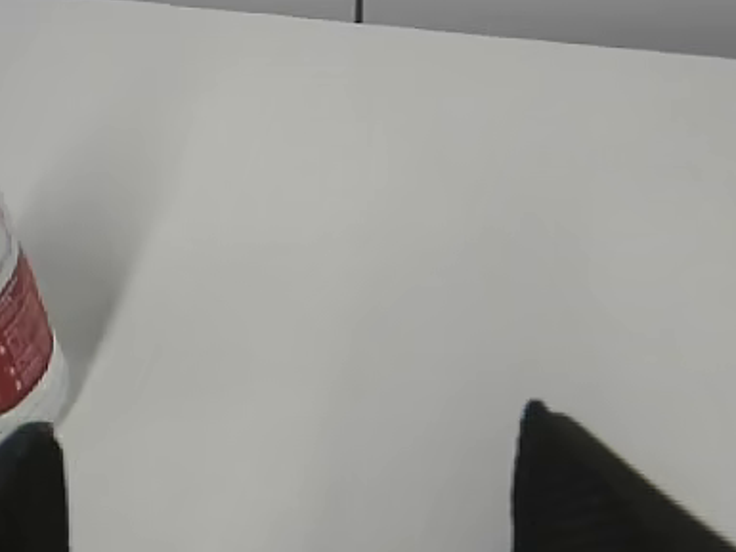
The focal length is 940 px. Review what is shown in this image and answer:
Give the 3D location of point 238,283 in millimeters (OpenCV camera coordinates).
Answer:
(-57, 3, 410)

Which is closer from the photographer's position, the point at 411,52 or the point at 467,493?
the point at 467,493

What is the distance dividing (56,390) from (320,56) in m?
0.254

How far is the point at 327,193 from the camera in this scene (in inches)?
17.71

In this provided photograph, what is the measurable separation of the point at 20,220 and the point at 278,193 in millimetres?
121

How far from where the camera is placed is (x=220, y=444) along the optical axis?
357 mm

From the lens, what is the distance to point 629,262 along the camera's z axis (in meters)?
0.432

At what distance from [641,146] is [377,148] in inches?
5.21

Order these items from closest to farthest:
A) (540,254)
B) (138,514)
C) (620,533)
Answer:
(620,533)
(138,514)
(540,254)

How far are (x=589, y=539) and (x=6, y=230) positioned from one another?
0.232 meters

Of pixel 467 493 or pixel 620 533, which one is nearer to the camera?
pixel 620 533

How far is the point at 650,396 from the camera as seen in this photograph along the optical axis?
1.262 feet

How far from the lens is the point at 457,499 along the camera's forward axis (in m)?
0.348

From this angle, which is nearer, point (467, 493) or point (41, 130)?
point (467, 493)

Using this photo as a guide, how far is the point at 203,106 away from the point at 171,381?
0.563 ft

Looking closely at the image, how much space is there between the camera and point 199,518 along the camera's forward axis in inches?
13.20

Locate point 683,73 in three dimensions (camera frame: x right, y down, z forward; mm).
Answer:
(169, -109, 524)

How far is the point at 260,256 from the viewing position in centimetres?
42.1

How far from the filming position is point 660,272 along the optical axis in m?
0.430

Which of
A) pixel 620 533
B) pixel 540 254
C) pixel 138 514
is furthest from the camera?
pixel 540 254

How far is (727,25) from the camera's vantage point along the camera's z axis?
563 mm

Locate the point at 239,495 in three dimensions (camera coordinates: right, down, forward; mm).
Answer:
(-47, 81, 343)

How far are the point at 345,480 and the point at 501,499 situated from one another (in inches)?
2.27
